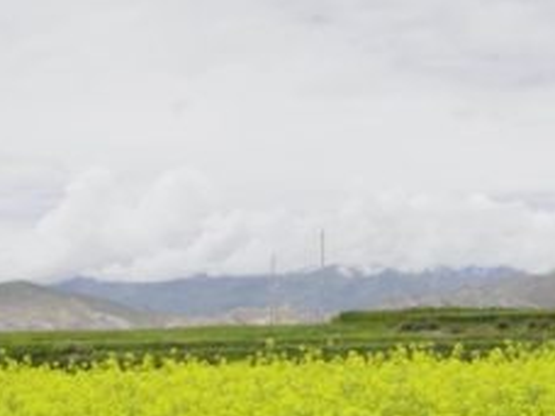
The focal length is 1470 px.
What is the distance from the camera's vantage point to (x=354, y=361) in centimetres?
1446

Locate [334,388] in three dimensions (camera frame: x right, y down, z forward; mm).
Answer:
(462, 1453, 11784)

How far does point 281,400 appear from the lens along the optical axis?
35.1 ft

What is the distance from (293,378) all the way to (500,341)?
78.1 feet

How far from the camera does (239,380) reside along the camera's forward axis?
12938 mm

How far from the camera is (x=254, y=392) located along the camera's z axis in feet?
38.4

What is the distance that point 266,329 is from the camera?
51.7 m

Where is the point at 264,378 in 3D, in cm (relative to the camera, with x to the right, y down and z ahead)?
(-12, 155, 1331)

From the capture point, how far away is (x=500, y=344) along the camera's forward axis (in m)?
35.0

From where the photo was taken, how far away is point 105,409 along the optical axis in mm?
10792

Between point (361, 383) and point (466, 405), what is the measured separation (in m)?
1.87

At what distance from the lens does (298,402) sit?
34.2ft

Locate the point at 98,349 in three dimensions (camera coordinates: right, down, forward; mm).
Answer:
(-4882, 3863, 40132)

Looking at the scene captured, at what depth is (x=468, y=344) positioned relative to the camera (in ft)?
114
